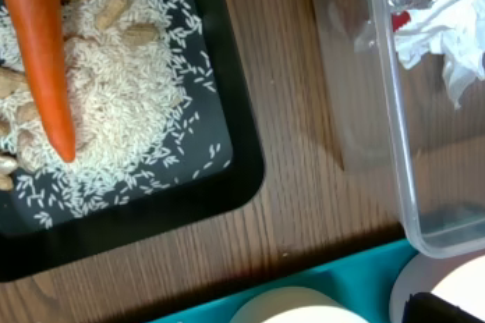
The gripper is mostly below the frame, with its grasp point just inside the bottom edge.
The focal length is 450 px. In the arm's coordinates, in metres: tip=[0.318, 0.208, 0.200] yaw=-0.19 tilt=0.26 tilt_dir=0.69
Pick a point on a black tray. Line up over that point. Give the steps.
Black tray: at (6, 248)
Spot straight below the gripper: (135, 124)
Offset right in the image ≈ -0.085 m
Offset up in the image ≈ -0.078 m
Image right, in the arm's axes = (cos(yaw), sin(yaw)) = (cos(-0.19), sin(-0.19)) = (0.982, -0.189)
Image up, in the arm's axes = (-sin(yaw), cos(yaw)) = (0.189, 0.982)
Move = offset right × image right + offset up × image up = -0.085 × (0.982, -0.189) + (-0.078) × (0.189, 0.982) = (-0.098, -0.061) m
Target = tip + move = (0.318, 0.208) + (-0.098, -0.061) = (0.220, 0.147) m
Distance to move = √((-0.098)² + (-0.061)²) = 0.115 m
Lined up to begin with (within 0.02 m)? 0.115 ≥ 0.02, so no
